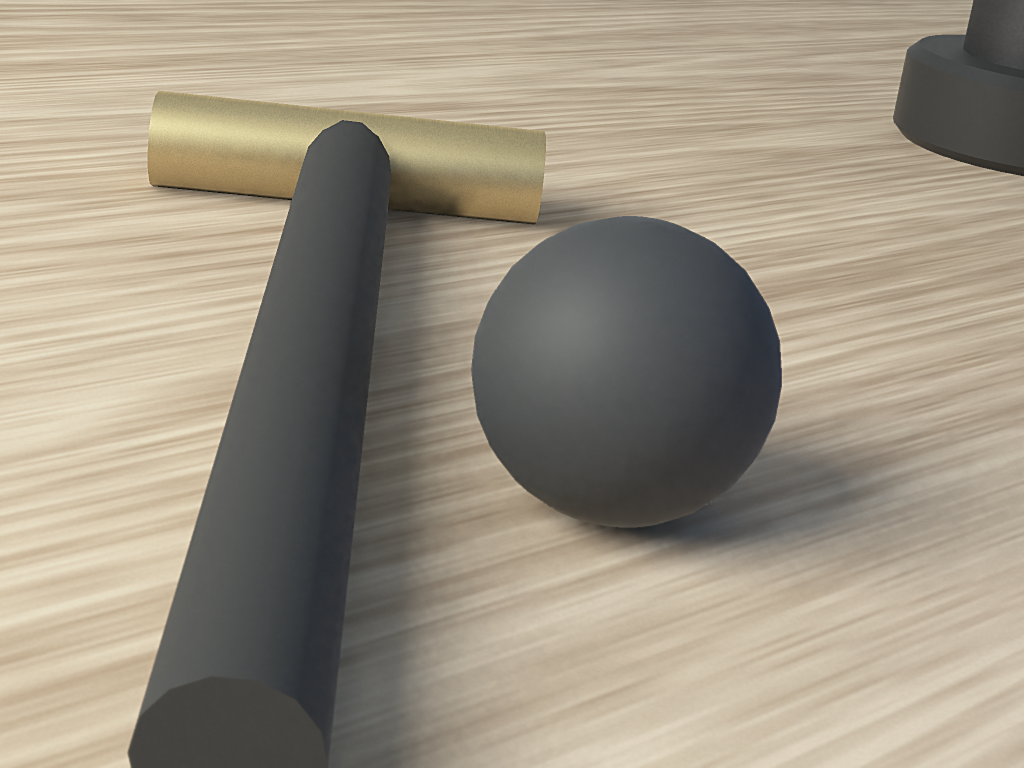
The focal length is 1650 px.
What's the distance to the point at (817, 194) from the camera position, in cm?
Answer: about 54.9 centimetres
how far away is the ball at (626, 371) from the camera in this shot
(Unit: cm)
Answer: about 27.5 centimetres
Estimate how far the hammer at (297, 409) lies from the point at (161, 565) in the physical scene. (Unit: cm)
Answer: about 3.4 centimetres
Find the depth of the hammer at (297, 409). (Unit: cm)
Answer: about 27.8 centimetres
Please report the distance between the lens and the point at (165, 609). (Unit: cm)
Answer: about 26.3 centimetres
Camera distance of the point at (691, 498), in cm?
Answer: about 29.0 centimetres
So how far away from us is the point at (536, 362) in this picture, in cm?
Answer: about 28.1 centimetres
